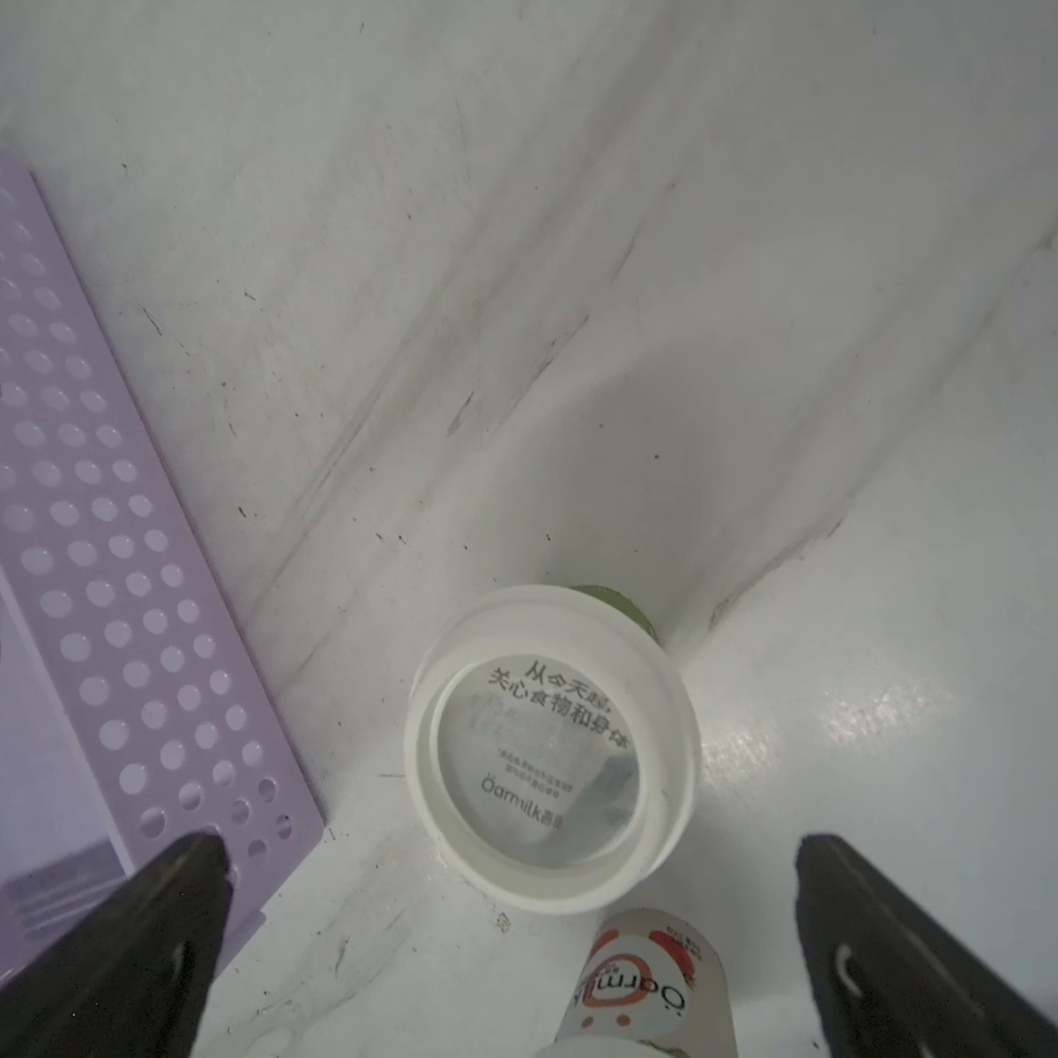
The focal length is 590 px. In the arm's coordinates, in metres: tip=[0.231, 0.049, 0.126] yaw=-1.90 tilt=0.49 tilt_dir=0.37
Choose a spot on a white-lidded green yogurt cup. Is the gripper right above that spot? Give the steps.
White-lidded green yogurt cup: pixel (548, 751)
Going straight down, the gripper lands at: (577, 743)
Error right in the image ≈ -0.007 m
Error up in the image ≈ -0.004 m
Image right, in the arm's axes = (cos(yaw), sin(yaw)) = (cos(-1.90), sin(-1.90)) = (-0.323, -0.946)
Image up, in the arm's axes = (-sin(yaw), cos(yaw)) = (0.946, -0.323)
Move = error right * image right + error up * image up = -0.007 * (-0.323, -0.946) + (-0.004) * (0.946, -0.323) = (-0.002, 0.008) m
Goal = tip + move = (0.231, 0.049) + (-0.002, 0.008) = (0.229, 0.057) m
Distance to move = sqrt((-0.002)^2 + 0.008^2) = 0.008 m
Lined up (within 0.02 m)? 0.008 < 0.02, so yes
